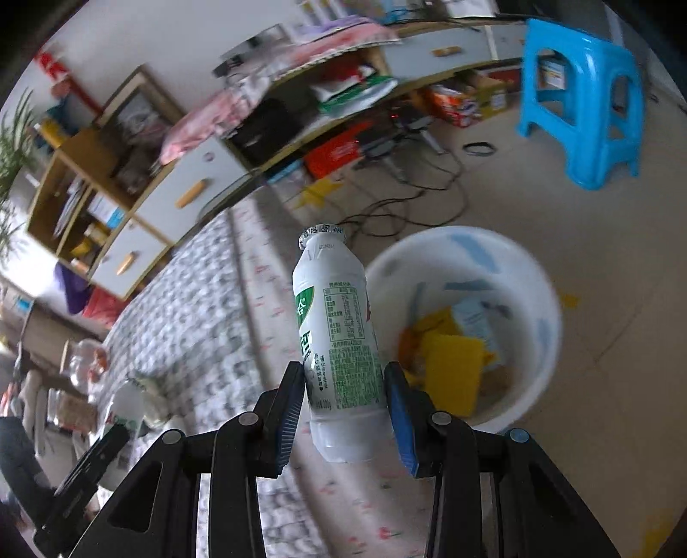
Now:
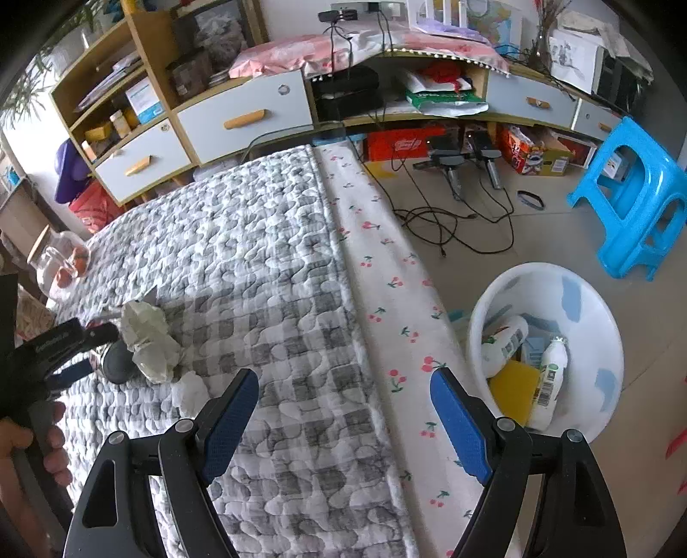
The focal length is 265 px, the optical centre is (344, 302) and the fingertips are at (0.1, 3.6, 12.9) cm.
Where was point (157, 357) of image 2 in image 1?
[152, 412]
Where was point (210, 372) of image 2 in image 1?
[184, 413]
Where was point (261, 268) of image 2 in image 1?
[200, 330]
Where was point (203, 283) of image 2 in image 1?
[173, 352]
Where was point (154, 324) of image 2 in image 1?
[150, 391]
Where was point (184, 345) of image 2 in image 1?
[171, 399]
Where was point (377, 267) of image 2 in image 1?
[265, 303]
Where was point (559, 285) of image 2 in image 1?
[455, 244]
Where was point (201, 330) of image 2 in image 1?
[177, 386]
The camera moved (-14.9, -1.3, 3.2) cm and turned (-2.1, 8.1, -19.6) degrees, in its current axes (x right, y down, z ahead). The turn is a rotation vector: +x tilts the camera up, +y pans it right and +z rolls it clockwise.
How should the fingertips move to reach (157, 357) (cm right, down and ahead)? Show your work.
In image 1: (152, 412)
Lens distortion: too large to triangulate
Depth ≈ 16.7 cm
Right of the camera ≈ -14.7 cm
Down from the camera ≈ 4.4 cm
Offset = (right, down, depth) - fingertips = (-14.7, 4.4, 16.7) - (0.1, 3.6, 12.9) = (-14.8, 0.8, 3.8) cm
Is that point where the fingertips would close? no
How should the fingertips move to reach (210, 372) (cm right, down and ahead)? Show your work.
In image 1: (184, 413)
Lens distortion: too large to triangulate
Depth ≈ 20.0 cm
Right of the camera ≈ -11.5 cm
Down from the camera ≈ 6.0 cm
Offset = (right, down, depth) - fingertips = (-11.5, 6.0, 20.0) - (0.1, 3.6, 12.9) = (-11.6, 2.4, 7.1) cm
Is that point where the fingertips would close? no
